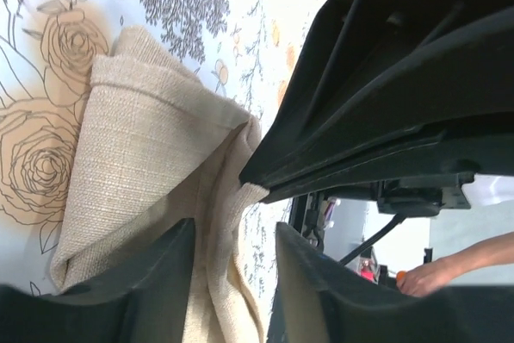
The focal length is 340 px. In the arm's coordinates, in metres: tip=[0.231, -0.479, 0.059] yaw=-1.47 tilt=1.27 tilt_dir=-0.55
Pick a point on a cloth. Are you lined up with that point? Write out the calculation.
Cloth: pixel (166, 145)
Spot straight below the gripper: (224, 226)
Gap right in the image ≈ -0.038 m
Gap up in the image ≈ 0.033 m
Image right, in the arm's axes = (cos(yaw), sin(yaw)) = (cos(-1.47), sin(-1.47)) = (0.101, -0.995)
Image up, in the arm's axes = (-sin(yaw), cos(yaw)) = (0.995, 0.101)
Move = gap right × image right + gap up × image up = -0.038 × (0.101, -0.995) + 0.033 × (0.995, 0.101) = (0.029, 0.041) m
Goal = tip + move = (0.231, -0.479) + (0.029, 0.041) = (0.260, -0.438) m
Length of the move = √(0.029² + 0.041²) = 0.050 m
Lined up (within 0.02 m)? 0.050 ≥ 0.02, so no
